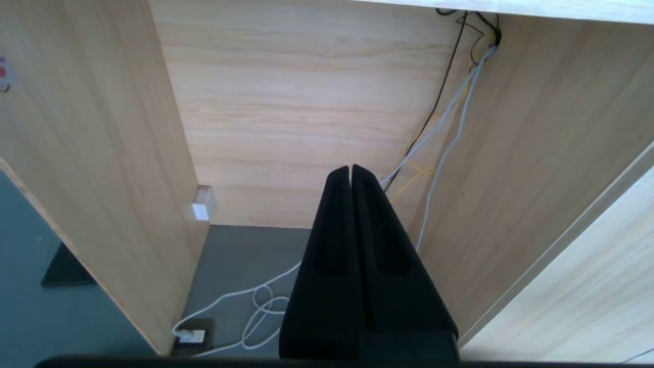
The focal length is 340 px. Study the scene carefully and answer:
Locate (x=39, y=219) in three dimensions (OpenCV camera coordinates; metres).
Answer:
(-0.956, 0.090, 1.141)

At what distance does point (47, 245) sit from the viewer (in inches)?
42.63

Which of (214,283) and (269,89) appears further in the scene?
(214,283)

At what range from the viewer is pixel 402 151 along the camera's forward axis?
99.7cm

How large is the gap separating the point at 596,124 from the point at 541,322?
1.382 feet

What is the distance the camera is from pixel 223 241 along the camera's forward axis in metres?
1.192

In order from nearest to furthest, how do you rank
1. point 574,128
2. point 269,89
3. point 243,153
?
1. point 574,128
2. point 269,89
3. point 243,153

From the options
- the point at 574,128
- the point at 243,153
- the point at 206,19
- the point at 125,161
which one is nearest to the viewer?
the point at 574,128

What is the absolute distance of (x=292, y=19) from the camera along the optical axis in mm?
735

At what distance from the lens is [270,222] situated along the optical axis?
1.236 meters

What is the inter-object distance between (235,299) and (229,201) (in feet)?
1.038

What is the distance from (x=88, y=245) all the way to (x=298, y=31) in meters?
0.590

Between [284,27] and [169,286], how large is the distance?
722mm

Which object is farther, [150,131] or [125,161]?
[150,131]

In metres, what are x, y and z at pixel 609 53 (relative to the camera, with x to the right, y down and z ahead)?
(0.387, -0.189, 0.463)

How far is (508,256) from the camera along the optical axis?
647mm

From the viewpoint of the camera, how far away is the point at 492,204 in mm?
708

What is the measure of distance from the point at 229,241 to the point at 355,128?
602 millimetres

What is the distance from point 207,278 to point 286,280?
10.00 inches

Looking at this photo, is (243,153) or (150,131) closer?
(150,131)

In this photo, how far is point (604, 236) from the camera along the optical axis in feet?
1.650

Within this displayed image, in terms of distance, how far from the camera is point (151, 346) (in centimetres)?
85.4

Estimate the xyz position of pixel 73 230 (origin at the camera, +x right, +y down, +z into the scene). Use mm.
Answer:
(-400, 61, 541)
